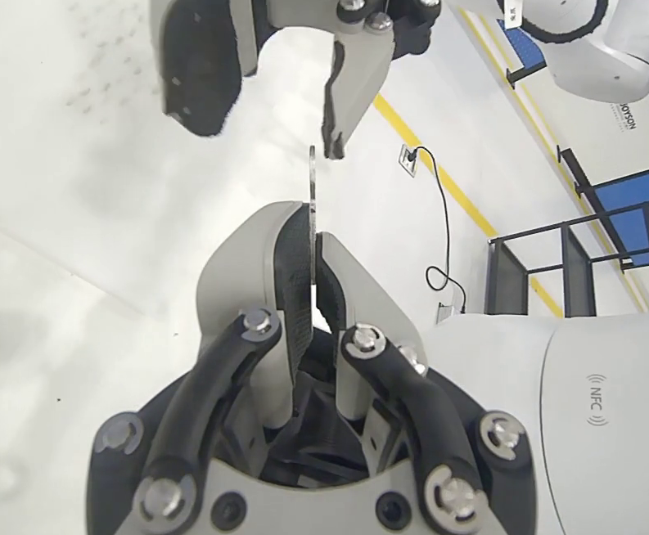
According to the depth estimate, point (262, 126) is 35.3 centimeters from the camera.
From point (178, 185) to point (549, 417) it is 33.7 centimeters.
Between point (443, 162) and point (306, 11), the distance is 204.4 centimeters.
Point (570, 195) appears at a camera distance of 384.0 centimeters.
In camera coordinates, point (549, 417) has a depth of 31.0 centimeters.
